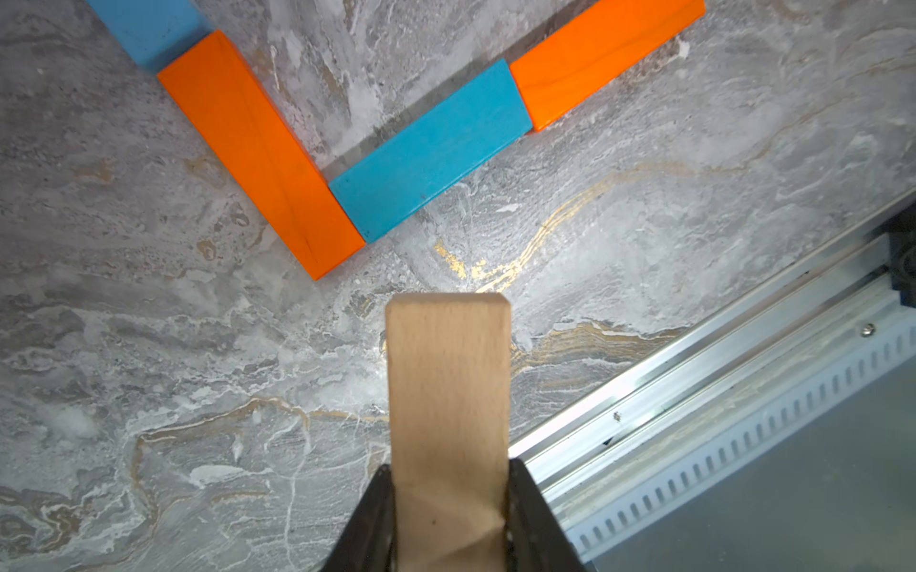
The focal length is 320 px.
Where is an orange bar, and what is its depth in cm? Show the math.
Position in the image: (217, 92)
Edge pixels: (235, 178), (293, 134)
Apparent size = √((293 − 235)² + (178 − 134)²) = 73 px
True size ≈ 2.9 cm
Distance from the camera = focal length × true size ÷ apparent size = 320 × 2.9 ÷ 73 = 12.7 cm
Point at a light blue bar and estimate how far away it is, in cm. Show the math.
Position in the image: (472, 126)
Edge pixels: (348, 214), (518, 92)
Apparent size = √((518 − 348)² + (214 − 92)²) = 209 px
True size ≈ 8.9 cm
Distance from the camera = focal length × true size ÷ apparent size = 320 × 8.9 ÷ 209 = 13.6 cm
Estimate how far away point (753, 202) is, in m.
0.19
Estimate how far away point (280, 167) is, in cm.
13.0
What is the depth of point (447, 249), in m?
0.17
